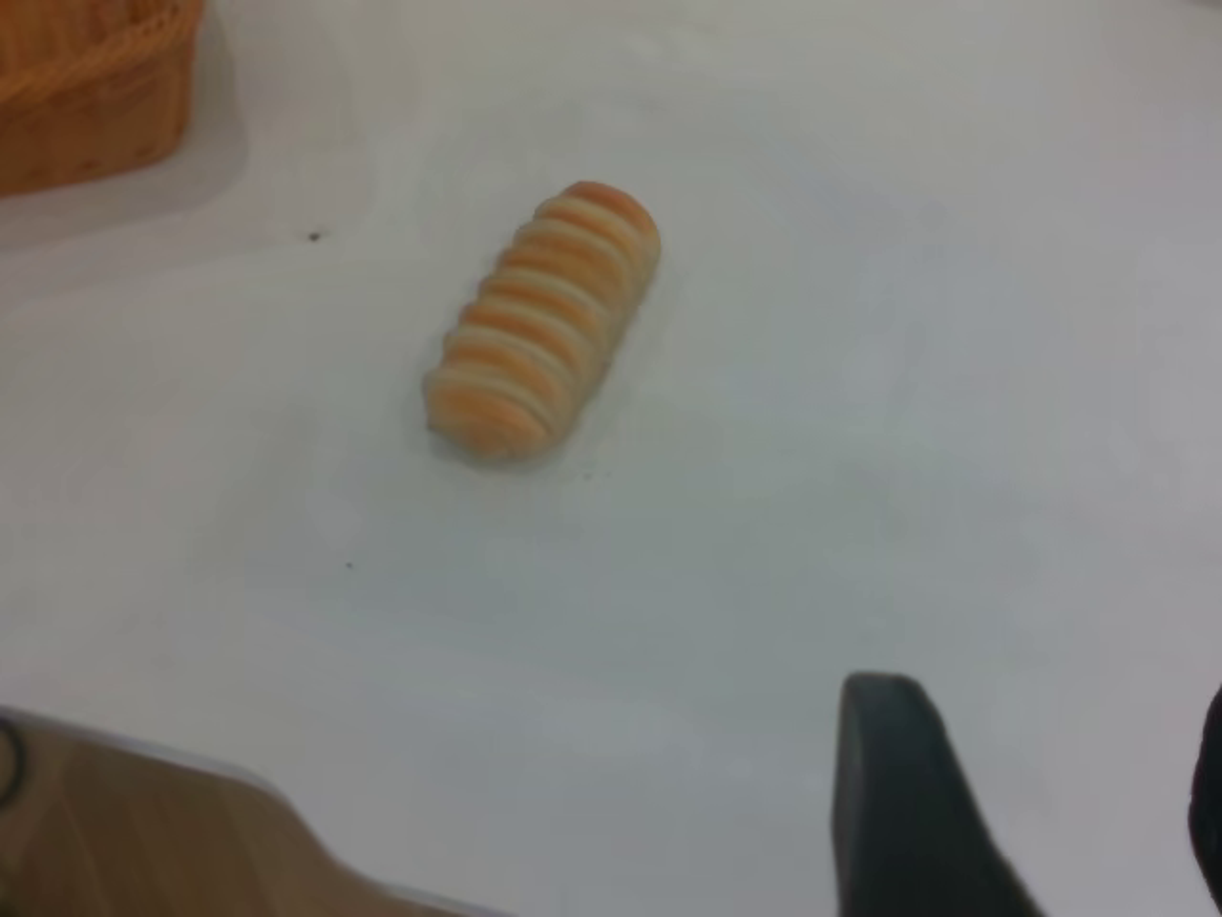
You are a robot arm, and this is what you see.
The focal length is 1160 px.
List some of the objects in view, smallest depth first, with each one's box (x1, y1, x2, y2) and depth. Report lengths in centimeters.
- bread roll: [424, 181, 661, 460], 46.6 cm
- brown wicker basket: [0, 0, 202, 197], 48.7 cm

